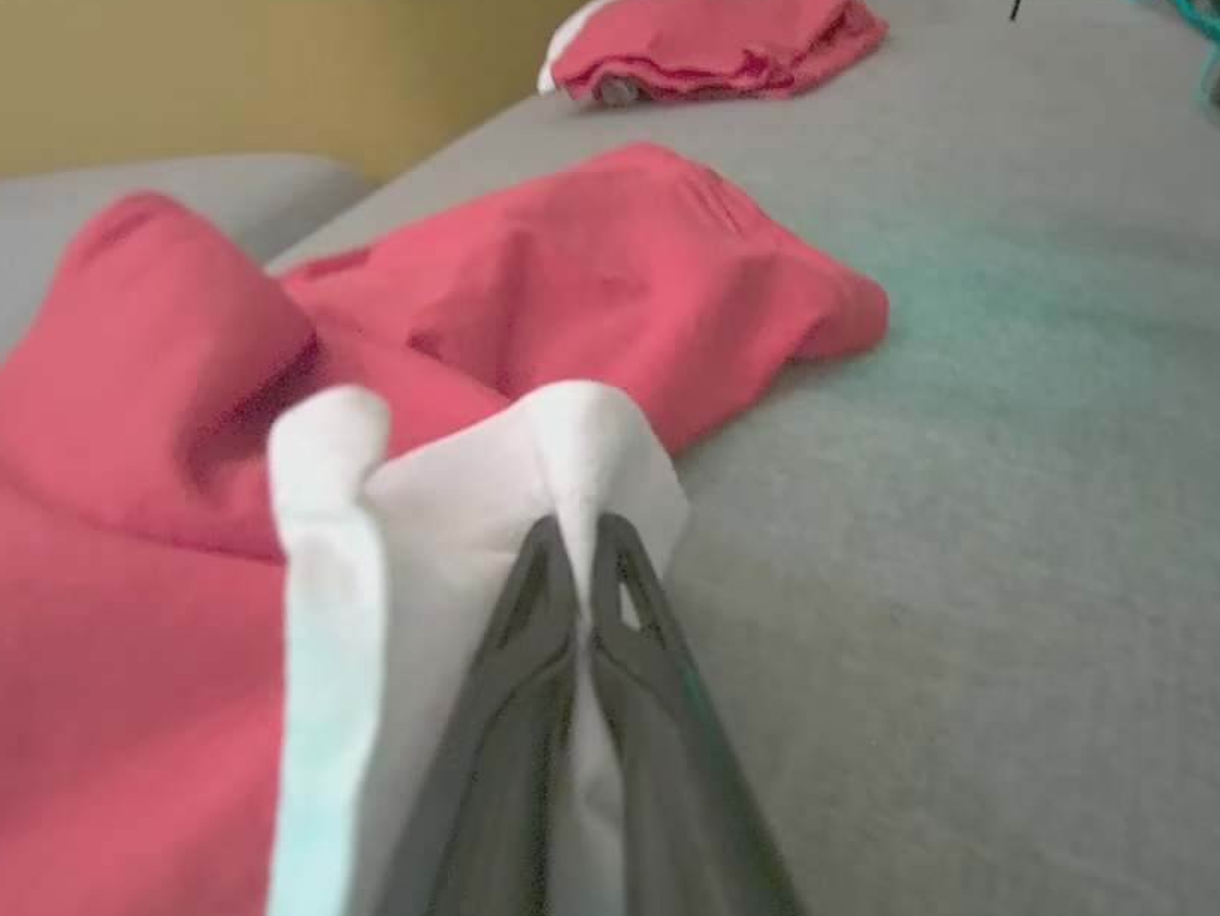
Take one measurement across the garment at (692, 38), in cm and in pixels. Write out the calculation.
Actual size ≈ 19.2 cm
Endpoints: (553, 44), (884, 32)
Size in the image = √((884 − 553)² + (44 − 32)²) = 331 px
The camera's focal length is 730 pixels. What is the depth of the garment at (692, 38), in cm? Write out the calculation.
Depth = focal length × actual size / size in the image = 730 × 19.2 / 331 = 42.3 cm
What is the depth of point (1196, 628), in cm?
13.9
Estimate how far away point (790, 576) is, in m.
0.15
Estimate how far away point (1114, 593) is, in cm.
14.5
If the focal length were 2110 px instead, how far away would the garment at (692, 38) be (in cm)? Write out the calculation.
Depth = focal length × actual size / size in the image = 2110 × 19.2 / 331 = 122.4 cm
